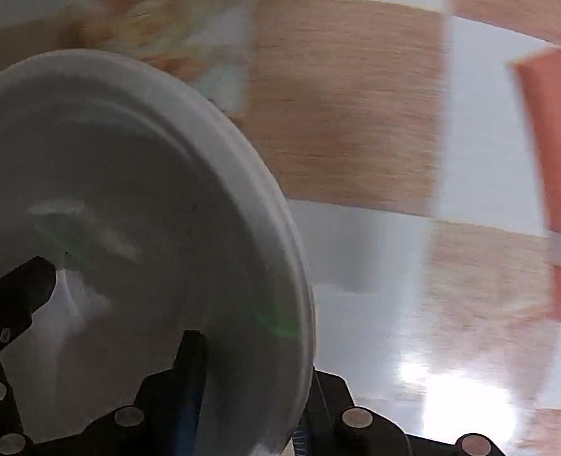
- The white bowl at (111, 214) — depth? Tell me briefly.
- Roughly 5.0 in from the viewpoint.
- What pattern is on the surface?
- Brown and white checks
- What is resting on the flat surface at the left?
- A pale round bowl
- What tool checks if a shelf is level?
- A spirit level
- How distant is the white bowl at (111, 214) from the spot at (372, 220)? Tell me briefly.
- Close to 4.3 in.
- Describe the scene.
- A large pale bowl sits at the left on a surface with brown and white checks. Black gripper parts with round fasteners show along the left and bottom edges. A reddish shape is at the right edge, and a bright glare shines near the lower right.
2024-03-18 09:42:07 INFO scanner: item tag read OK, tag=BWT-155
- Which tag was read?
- The tag read was BWT-155.
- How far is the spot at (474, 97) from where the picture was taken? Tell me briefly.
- That's 6.3 in.
